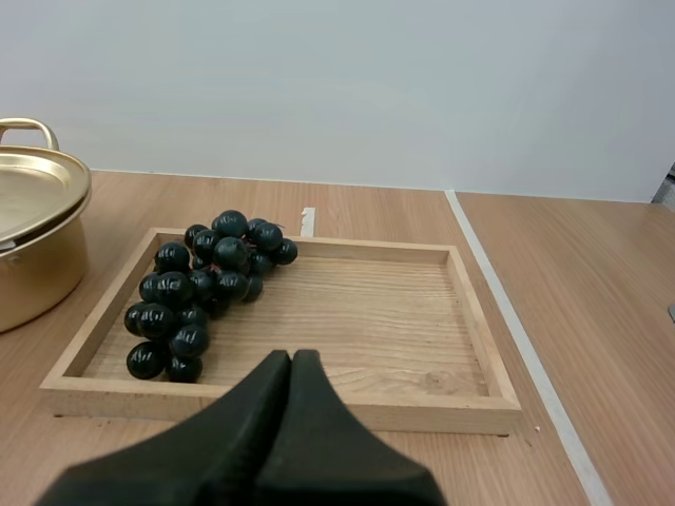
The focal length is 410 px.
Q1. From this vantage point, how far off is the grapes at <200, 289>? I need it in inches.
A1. Somewhere near 10.0 inches.

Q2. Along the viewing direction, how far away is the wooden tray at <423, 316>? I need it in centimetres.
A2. It's roughly 30.3 centimetres from the lens.

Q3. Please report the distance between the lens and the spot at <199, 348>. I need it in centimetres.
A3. The camera is 23.0 centimetres from the spot at <199, 348>.

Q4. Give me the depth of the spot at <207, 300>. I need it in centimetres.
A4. Around 26.9 centimetres.

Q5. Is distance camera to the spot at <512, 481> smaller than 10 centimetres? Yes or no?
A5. no

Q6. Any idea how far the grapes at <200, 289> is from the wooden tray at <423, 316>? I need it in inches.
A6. They're about 6.2 inches apart.

